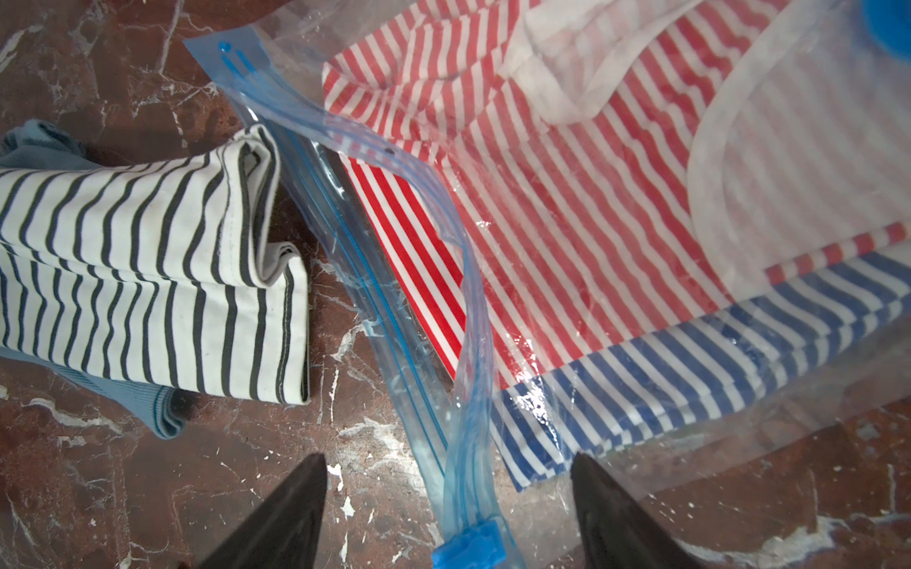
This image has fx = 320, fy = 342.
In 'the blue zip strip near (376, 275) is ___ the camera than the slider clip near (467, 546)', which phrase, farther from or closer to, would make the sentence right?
farther from

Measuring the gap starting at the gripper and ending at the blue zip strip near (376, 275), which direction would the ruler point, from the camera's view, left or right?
left

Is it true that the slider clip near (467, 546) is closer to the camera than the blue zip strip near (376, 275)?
yes

